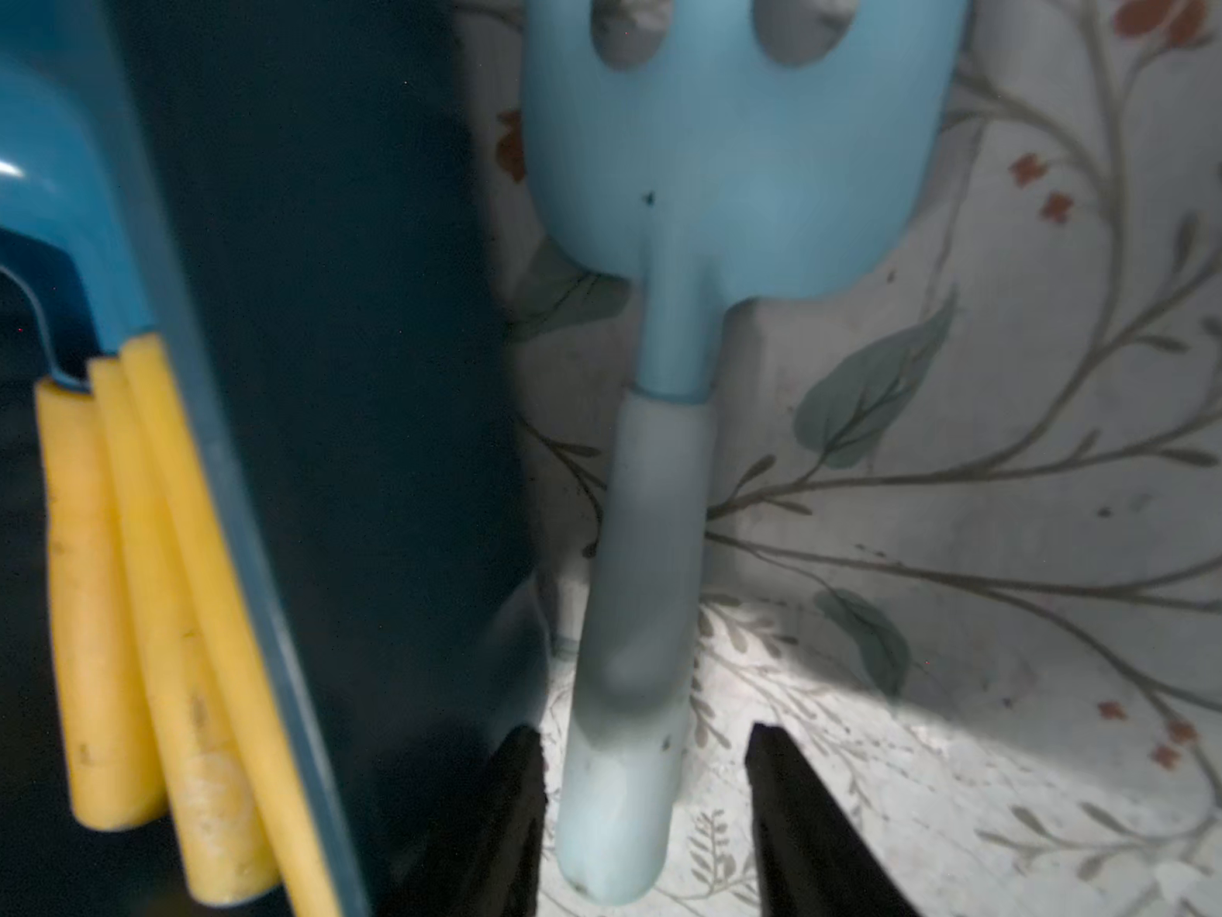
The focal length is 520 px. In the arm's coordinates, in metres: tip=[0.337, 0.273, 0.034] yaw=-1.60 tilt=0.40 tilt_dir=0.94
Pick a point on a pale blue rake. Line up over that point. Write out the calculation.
Pale blue rake: at (657, 565)
Where the gripper would land: (670, 729)
Error right in the image ≈ -0.002 m
Error up in the image ≈ 0.033 m
Image right, in the arm's axes = (cos(yaw), sin(yaw)) = (cos(-1.60), sin(-1.60)) = (-0.029, -1.000)
Image up, in the arm's axes = (-sin(yaw), cos(yaw)) = (1.000, -0.029)
Move = error right * image right + error up * image up = -0.002 * (-0.029, -1.000) + 0.033 * (1.000, -0.029) = (0.033, 0.001) m
Target = tip + move = (0.337, 0.273) + (0.033, 0.001) = (0.370, 0.274) m
Distance to move = sqrt(0.033^2 + 0.001^2) = 0.033 m
Already lined up (within 0.02 m)? 0.033 >= 0.02, so no
